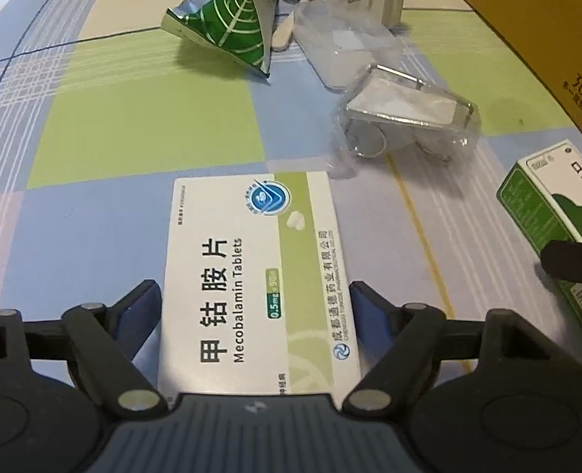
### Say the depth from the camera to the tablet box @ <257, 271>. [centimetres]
~14.5 centimetres.

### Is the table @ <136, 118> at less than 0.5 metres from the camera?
Yes.

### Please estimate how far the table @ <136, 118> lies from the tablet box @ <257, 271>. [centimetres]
~15.0 centimetres.

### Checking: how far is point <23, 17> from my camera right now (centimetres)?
~31.1 centimetres.

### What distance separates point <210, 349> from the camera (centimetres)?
~12.9 centimetres.

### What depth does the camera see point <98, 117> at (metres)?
~0.231 metres.

